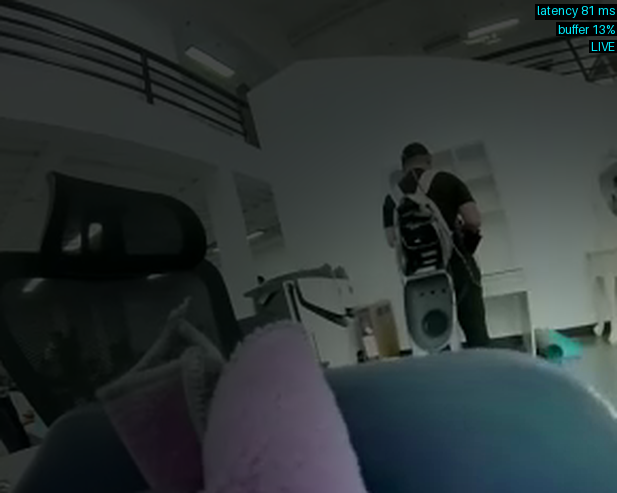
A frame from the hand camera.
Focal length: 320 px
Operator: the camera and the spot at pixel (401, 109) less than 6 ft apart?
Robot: no
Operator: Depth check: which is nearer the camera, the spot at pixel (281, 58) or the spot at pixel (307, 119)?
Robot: the spot at pixel (307, 119)
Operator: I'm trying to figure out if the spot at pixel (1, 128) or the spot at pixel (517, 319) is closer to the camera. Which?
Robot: the spot at pixel (1, 128)
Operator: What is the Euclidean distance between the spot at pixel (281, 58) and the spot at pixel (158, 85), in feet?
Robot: 11.0 ft
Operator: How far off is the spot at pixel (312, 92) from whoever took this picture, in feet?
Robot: 11.4 ft
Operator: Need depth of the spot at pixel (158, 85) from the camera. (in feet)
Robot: 9.0 ft
